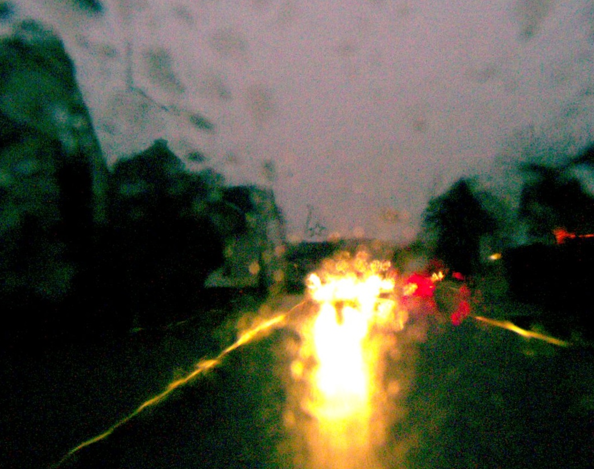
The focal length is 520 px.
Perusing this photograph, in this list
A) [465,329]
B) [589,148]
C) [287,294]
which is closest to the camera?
[465,329]

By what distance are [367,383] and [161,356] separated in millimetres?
4927

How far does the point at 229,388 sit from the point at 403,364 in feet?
11.9

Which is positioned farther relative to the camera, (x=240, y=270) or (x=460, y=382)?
(x=240, y=270)

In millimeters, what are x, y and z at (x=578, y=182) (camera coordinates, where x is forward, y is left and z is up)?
(34247, -18780, 3389)

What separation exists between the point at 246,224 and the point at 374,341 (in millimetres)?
35261

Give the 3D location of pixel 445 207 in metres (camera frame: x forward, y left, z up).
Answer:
(77.00, -22.39, 3.74)

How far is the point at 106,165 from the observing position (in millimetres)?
21412

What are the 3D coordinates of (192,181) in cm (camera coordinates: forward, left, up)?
(3632, 702, 346)

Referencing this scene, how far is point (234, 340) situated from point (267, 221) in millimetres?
38516

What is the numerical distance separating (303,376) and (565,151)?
30624mm

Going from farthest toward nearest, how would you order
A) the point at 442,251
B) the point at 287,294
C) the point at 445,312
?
the point at 442,251
the point at 287,294
the point at 445,312

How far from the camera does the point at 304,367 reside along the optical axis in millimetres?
9765

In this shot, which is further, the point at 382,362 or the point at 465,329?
the point at 465,329

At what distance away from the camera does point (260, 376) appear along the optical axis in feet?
30.1

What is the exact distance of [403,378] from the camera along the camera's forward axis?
8476 millimetres

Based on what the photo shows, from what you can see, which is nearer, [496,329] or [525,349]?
[525,349]

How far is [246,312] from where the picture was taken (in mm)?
24087

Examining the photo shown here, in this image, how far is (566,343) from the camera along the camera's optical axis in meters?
11.6

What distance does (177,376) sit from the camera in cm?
911

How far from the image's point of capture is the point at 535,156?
106 ft

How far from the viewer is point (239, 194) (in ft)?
173

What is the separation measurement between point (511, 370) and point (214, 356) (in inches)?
248
